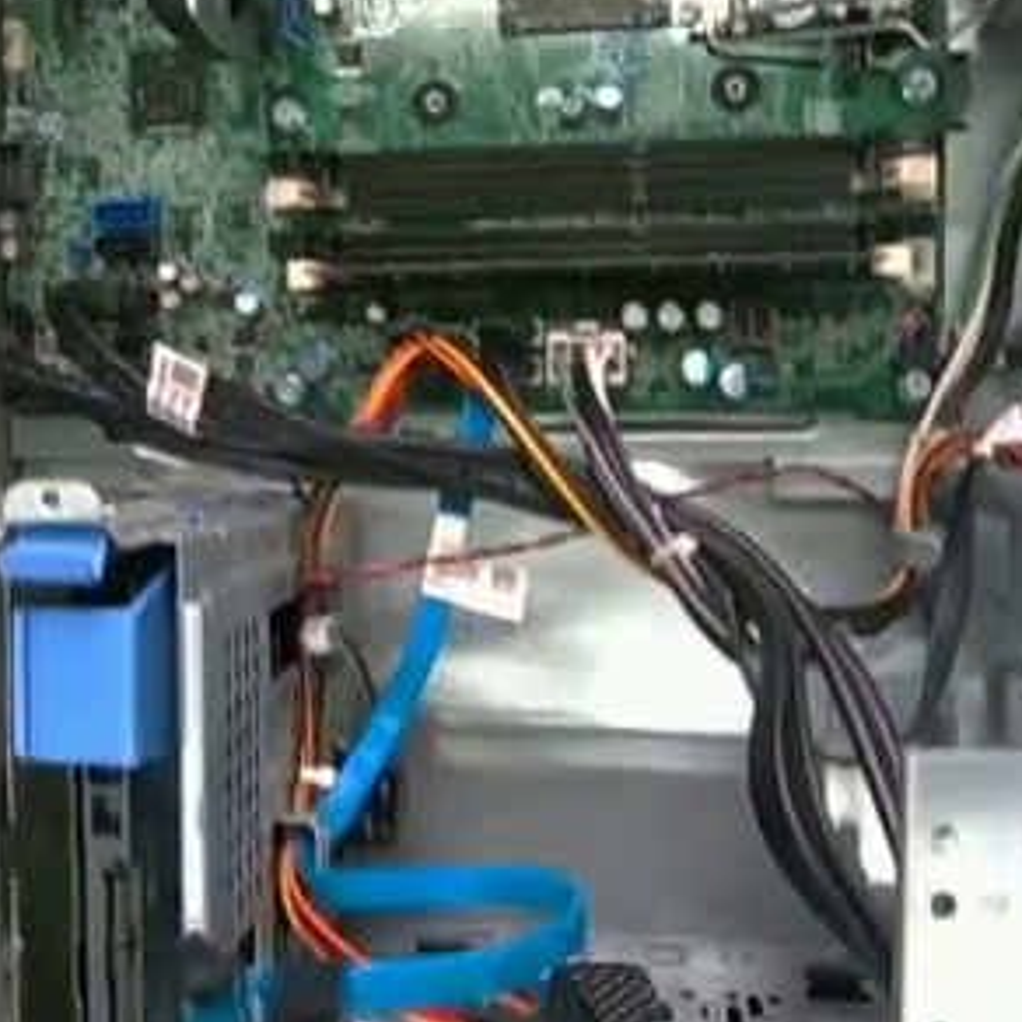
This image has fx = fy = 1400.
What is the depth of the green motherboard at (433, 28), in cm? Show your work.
Real span ≈ 24.0 cm
Edges: (5, 28), (939, 28)
Span in the image = 939 − 5 = 934 px
Depth = focal length × real span / span in the image = 1400 × 24.0 / 934 = 36.0 cm
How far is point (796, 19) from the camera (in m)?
0.338
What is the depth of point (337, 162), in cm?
35.7
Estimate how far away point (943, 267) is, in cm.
34.0
